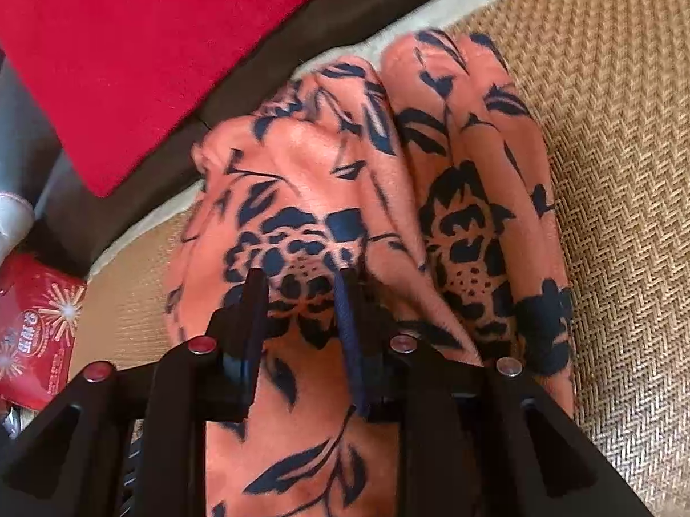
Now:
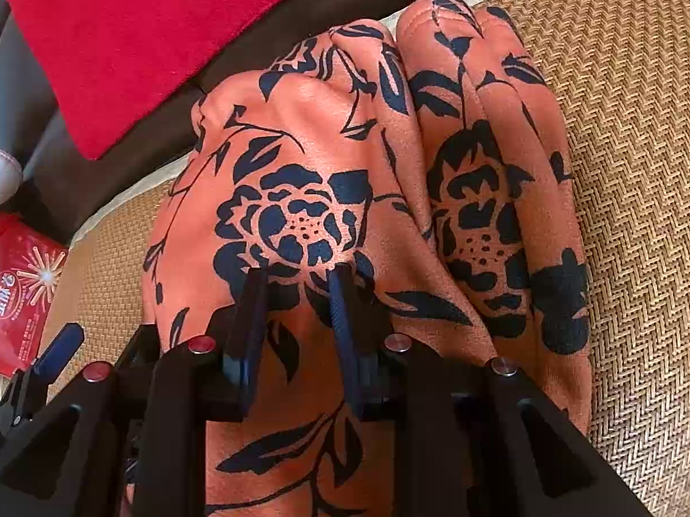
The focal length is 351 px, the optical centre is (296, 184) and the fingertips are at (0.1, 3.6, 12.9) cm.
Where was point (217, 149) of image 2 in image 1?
[220, 196]
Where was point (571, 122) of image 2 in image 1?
[556, 141]
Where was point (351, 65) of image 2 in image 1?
[337, 106]
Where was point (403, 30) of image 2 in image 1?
[387, 66]
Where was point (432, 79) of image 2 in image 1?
[419, 117]
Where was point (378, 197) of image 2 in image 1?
[374, 238]
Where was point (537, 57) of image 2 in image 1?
[521, 74]
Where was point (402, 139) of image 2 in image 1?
[391, 181]
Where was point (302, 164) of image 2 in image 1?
[298, 207]
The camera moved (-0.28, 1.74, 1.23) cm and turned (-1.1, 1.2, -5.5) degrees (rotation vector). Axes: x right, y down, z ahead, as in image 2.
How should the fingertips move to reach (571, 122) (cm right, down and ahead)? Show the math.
Match in image 1: (556, 141)
Lens distortion: too large to triangulate
Depth by eye ≈ 12.5 cm
Right of the camera ≈ 12.8 cm
Down from the camera ≈ -2.9 cm
Offset = (right, down, depth) - fingertips = (12.8, -2.9, 12.5) - (0.1, 3.6, 12.9) = (12.7, -6.5, -0.4) cm
Between the fingers? no
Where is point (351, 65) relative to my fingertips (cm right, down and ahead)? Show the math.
Match in image 1: (337, 106)
Lens distortion: too large to triangulate
Depth by eye ≈ 14.2 cm
Right of the camera ≈ 2.3 cm
Down from the camera ≈ -5.0 cm
Offset = (right, down, depth) - fingertips = (2.3, -5.0, 14.2) - (0.1, 3.6, 12.9) = (2.2, -8.6, 1.3) cm
Between the fingers? no
